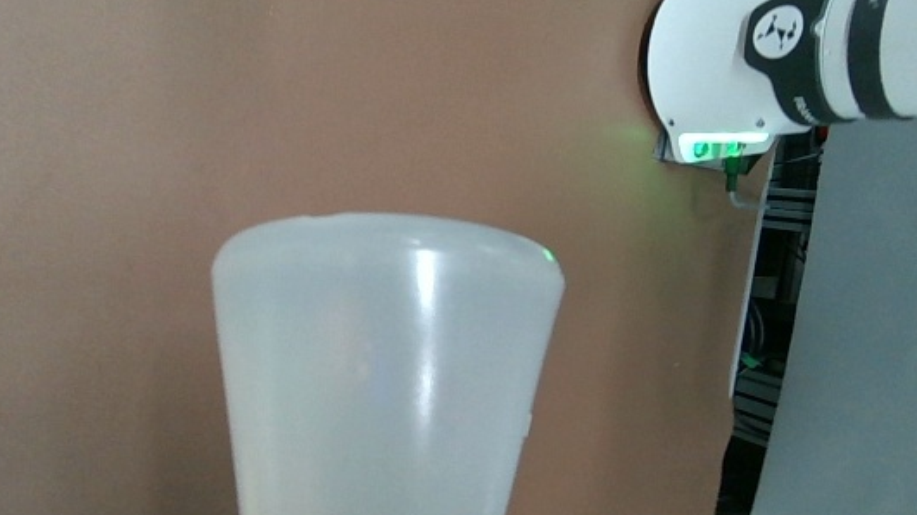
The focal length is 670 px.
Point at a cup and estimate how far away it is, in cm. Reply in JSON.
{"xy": [385, 336], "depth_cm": 10.9}
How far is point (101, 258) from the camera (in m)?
0.373
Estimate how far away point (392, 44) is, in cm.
45.0
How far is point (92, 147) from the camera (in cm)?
36.0
